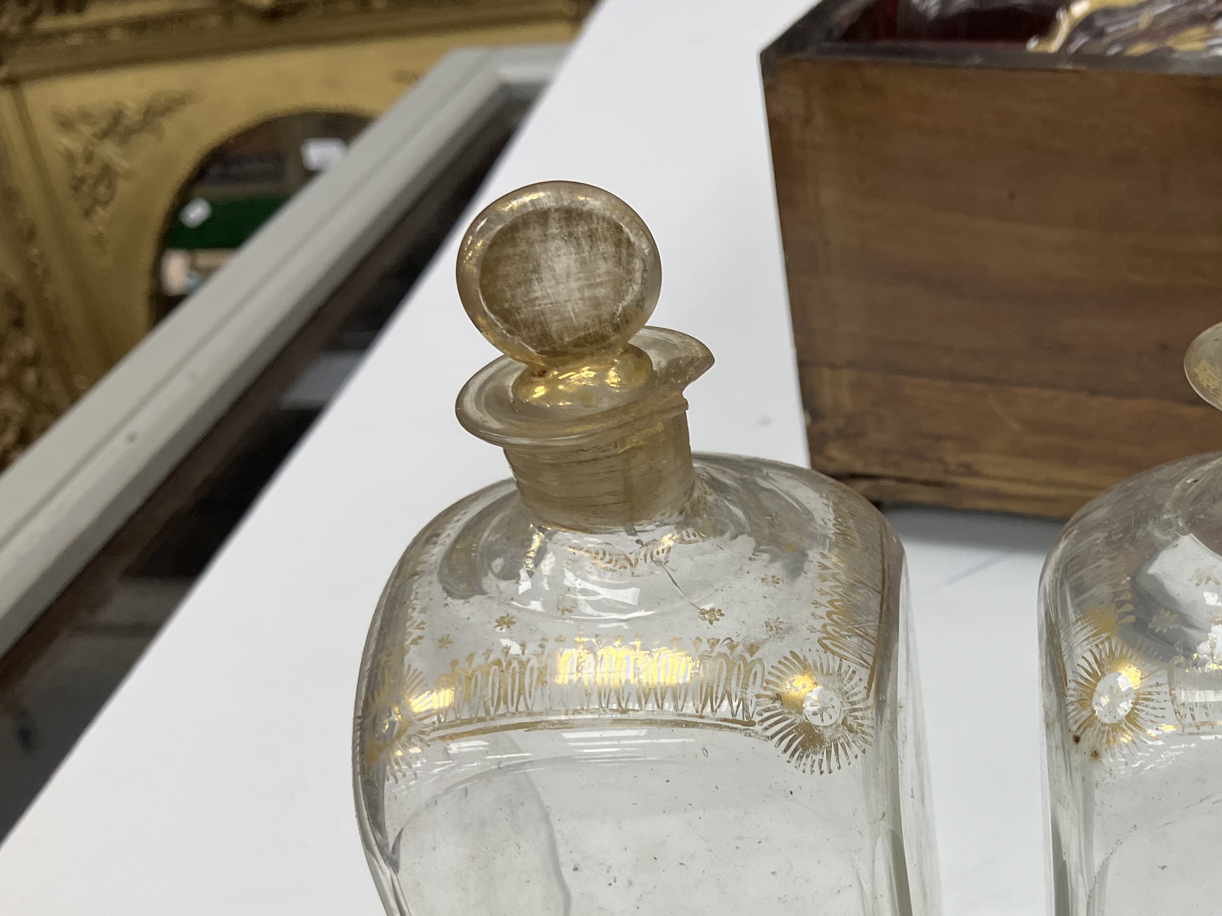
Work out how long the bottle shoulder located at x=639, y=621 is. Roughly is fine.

Around 0.09 metres long.

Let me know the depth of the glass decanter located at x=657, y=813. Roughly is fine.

0.46 metres or so.

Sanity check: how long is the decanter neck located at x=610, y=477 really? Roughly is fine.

0.03 metres.

